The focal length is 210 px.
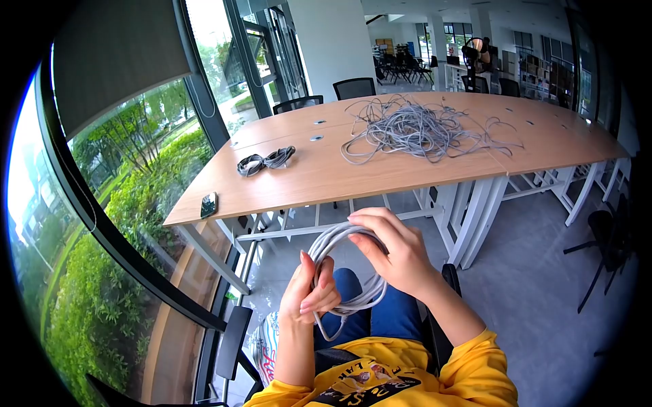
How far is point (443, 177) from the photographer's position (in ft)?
1.984

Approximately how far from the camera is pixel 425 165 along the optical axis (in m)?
0.644

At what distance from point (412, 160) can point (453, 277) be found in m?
0.413

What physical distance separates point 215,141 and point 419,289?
5.184ft

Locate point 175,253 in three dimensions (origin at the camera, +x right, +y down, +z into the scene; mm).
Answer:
(-1173, 382, 1276)

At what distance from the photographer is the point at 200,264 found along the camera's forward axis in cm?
129.7

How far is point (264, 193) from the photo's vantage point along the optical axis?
70.1 centimetres

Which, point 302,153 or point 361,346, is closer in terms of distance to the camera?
point 361,346

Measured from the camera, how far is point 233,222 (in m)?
1.183

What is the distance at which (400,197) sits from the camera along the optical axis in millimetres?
2136

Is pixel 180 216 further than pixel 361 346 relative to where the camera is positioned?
Yes

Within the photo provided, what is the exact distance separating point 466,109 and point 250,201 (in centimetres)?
126.3

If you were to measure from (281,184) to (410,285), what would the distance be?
595mm

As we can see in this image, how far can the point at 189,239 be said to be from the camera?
89.8 cm

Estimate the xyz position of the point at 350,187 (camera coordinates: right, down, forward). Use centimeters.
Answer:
(7.3, -5.1, 63.9)

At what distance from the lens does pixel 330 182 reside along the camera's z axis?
2.217ft

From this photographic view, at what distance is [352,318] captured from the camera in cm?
54.6

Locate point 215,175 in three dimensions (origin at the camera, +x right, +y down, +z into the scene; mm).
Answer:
(-570, -144, 957)

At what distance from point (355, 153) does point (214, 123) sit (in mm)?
1111

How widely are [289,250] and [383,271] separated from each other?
55.04 inches
